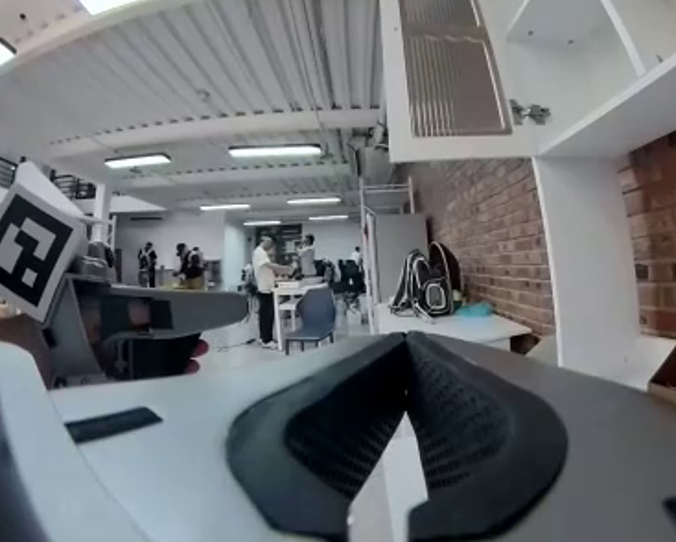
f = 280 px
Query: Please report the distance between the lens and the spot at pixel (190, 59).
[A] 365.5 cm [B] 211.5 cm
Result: B
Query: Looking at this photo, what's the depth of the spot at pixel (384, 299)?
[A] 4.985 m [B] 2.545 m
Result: B
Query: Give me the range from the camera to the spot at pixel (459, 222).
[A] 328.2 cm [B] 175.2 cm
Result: B
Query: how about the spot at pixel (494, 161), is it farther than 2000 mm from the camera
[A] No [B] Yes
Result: A
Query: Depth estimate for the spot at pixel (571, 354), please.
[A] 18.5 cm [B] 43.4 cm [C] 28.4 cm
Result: B
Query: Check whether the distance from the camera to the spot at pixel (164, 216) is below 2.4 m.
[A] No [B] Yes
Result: A
